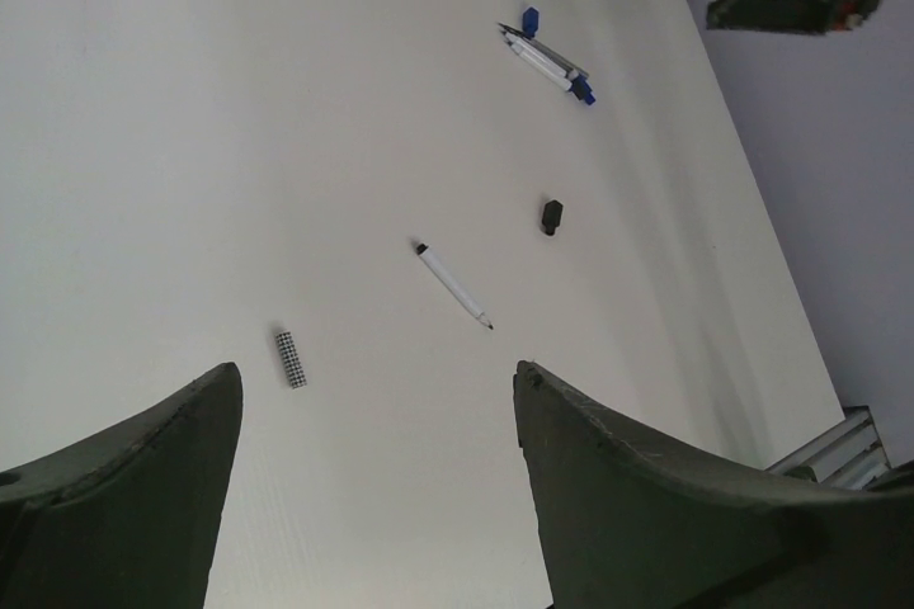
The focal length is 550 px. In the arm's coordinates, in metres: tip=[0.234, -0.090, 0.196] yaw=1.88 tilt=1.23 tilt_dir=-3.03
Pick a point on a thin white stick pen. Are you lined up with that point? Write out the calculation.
Thin white stick pen: at (423, 250)
Going straight down, the gripper lands at: (217, 426)
Offset right in the image ~ 0.142 m
Offset up in the image ~ 0.135 m
Image right, in the arm's axes = (cos(yaw), sin(yaw)) = (cos(1.88), sin(1.88)) = (-0.304, 0.953)
Image up, in the arm's axes = (-sin(yaw), cos(yaw)) = (-0.953, -0.304)
Move = offset right * image right + offset up * image up = 0.142 * (-0.304, 0.953) + 0.135 * (-0.953, -0.304) = (-0.172, 0.094) m
New position = tip + move = (0.234, -0.090) + (-0.172, 0.094) = (0.062, 0.004) m
Length of the move = sqrt((-0.172)**2 + 0.094**2) = 0.196 m
Lined up (within 0.02 m)? 0.196 >= 0.02, so no
